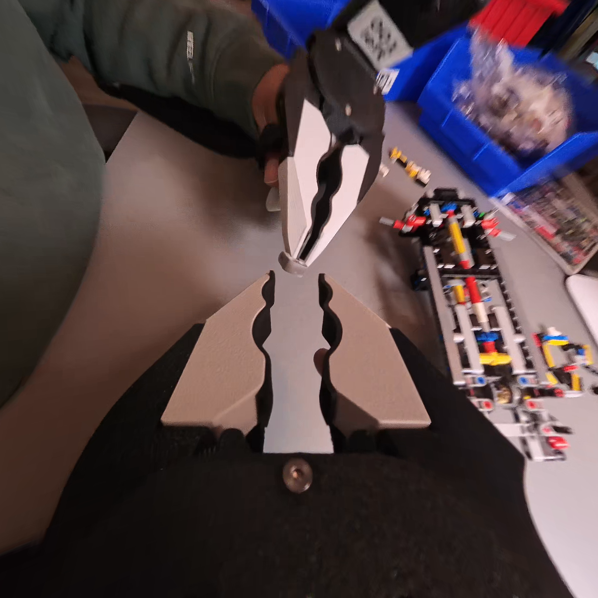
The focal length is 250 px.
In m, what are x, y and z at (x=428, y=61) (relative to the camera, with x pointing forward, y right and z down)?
(0.401, 0.207, -0.379)

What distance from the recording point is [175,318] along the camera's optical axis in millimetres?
187

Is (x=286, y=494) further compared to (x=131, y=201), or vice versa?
(x=131, y=201)

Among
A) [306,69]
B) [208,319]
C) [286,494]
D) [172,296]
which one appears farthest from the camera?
[172,296]

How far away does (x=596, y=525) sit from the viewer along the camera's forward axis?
19.5 cm

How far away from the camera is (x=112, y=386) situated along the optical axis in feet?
0.520

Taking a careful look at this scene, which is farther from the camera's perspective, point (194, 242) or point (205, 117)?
point (205, 117)

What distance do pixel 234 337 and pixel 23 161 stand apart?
18.0 centimetres

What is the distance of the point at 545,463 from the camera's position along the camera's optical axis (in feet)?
0.681

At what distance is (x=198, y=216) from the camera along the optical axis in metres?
0.234

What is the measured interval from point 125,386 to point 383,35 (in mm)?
280

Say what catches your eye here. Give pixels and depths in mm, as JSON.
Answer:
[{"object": "table", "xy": [181, 258], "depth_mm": 210}]

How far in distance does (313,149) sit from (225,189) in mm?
128

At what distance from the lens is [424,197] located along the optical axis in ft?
0.806

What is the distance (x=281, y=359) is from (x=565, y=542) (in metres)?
0.246

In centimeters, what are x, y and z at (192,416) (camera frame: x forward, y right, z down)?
(6.4, -2.7, 3.0)

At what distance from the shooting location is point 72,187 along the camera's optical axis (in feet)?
0.597

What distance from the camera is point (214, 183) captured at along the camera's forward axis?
0.257m
